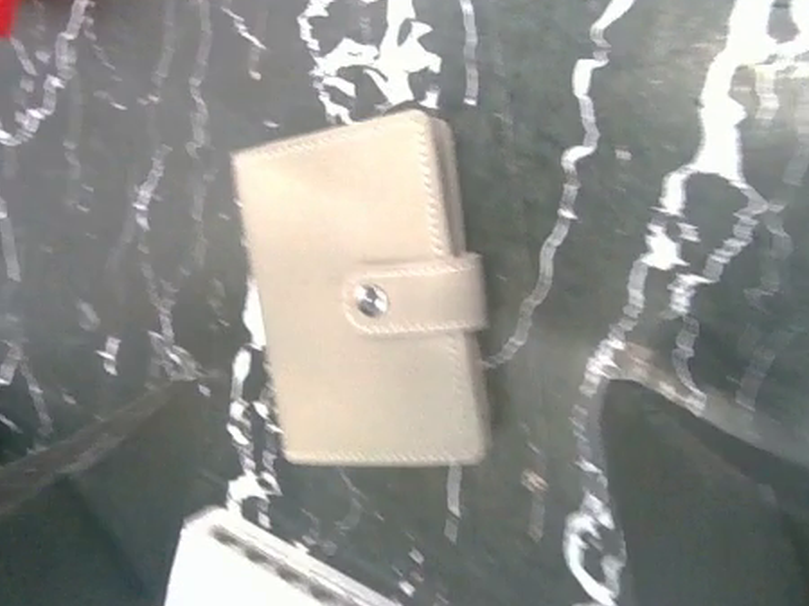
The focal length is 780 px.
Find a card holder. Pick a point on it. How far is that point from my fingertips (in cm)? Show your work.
Where the fingertips would meet: at (401, 397), depth ≈ 14.9 cm
Card holder: at (364, 270), depth ≈ 23.4 cm
Ahead = object depth − fingertip depth = 23.4 − 14.9 = 8.5 cm
Right of the fingertips ≈ -1.2 cm
Down from the fingertips ≈ -2.7 cm
Distance = √(ahead² + right² + down²) = √(8.5² + (-1.2)² + (-2.7)²) = 9.0 cm
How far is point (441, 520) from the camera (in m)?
0.263
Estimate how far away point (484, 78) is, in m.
0.231
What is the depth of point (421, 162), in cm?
22.2
